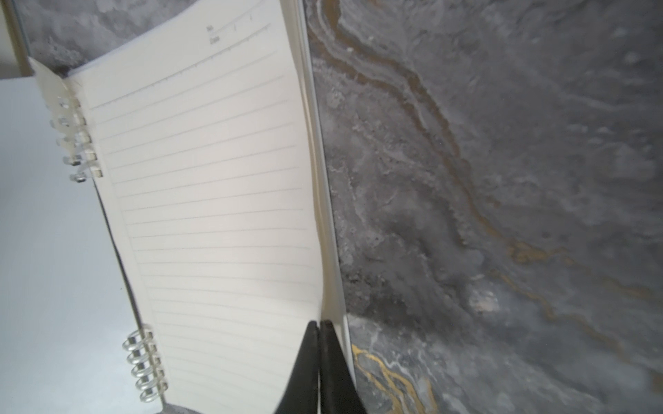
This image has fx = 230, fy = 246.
Shift the hand to face the page @ <192, 105>: how much over and up or down?
left by 6.3 cm and up by 7.7 cm
How far to go forward till I'm level with the page @ <192, 105>?
around 5.5 cm
